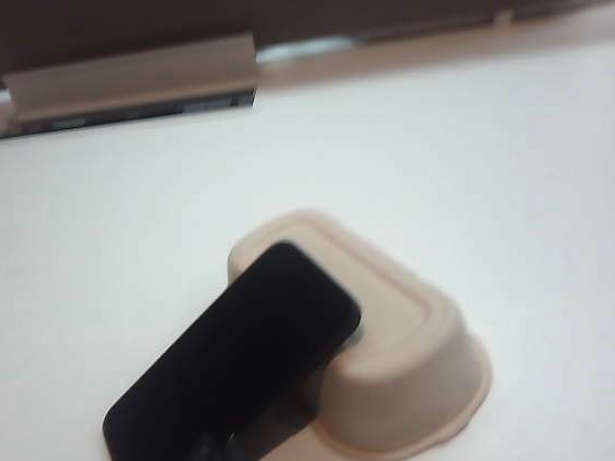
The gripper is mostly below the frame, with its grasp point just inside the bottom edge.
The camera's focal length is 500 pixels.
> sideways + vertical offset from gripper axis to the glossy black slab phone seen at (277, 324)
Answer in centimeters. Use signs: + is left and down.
(-1.1, 8.9)
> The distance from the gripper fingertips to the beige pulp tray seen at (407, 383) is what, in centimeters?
17.5
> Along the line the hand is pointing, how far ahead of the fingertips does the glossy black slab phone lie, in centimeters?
15.3
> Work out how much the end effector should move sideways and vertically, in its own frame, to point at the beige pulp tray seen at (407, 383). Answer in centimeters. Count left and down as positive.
(-7.6, 10.0)
